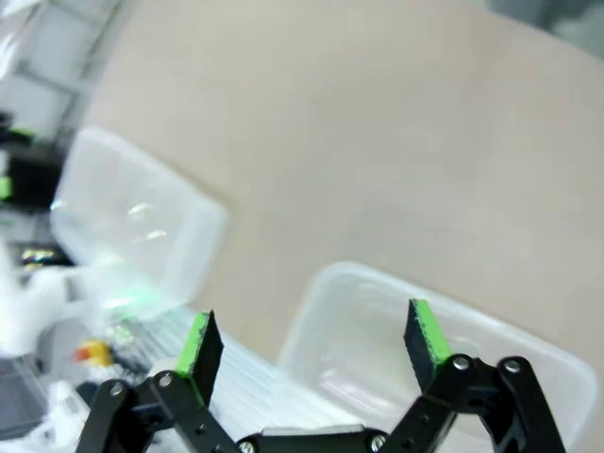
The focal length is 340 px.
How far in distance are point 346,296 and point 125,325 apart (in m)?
0.561

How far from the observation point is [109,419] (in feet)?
0.268

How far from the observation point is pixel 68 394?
0.723m

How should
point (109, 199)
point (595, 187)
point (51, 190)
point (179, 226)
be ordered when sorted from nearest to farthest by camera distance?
point (595, 187), point (179, 226), point (109, 199), point (51, 190)

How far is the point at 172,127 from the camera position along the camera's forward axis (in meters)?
0.549

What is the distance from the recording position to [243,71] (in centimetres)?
50.2

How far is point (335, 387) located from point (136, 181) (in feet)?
1.591

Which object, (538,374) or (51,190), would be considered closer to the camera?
(538,374)

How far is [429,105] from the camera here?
40.0cm

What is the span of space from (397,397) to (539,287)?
0.224 metres

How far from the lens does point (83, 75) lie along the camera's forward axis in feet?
6.093

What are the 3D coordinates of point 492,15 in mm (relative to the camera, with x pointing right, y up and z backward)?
(275, 317, -369)

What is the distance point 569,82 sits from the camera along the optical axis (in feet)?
1.079

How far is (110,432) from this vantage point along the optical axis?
7.8 centimetres

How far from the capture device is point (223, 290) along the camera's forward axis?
49.6 cm

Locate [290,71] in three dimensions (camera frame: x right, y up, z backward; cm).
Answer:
(-1.8, 24.3, -47.4)

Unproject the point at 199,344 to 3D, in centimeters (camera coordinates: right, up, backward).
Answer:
(-4.0, -4.3, -12.5)

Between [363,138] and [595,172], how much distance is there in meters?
0.317

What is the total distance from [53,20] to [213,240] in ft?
7.407

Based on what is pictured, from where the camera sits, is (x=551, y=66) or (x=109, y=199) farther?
(x=109, y=199)

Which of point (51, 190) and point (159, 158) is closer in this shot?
point (159, 158)

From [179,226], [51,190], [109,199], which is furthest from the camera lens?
[51,190]

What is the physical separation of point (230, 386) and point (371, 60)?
2.124 feet
